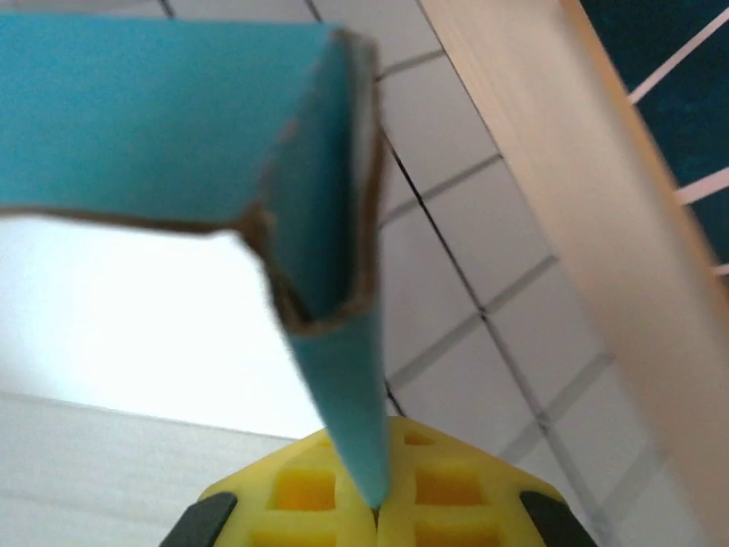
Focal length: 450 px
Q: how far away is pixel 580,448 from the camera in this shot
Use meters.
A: ~0.362 meters.
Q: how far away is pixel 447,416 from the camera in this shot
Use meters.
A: ~0.317 meters.
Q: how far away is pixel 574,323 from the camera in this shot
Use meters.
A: ~0.383 meters.
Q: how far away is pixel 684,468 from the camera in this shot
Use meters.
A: ~0.392 meters.
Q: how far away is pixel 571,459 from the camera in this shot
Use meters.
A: ~0.356 meters.
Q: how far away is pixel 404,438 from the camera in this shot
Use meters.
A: ~0.080 meters.
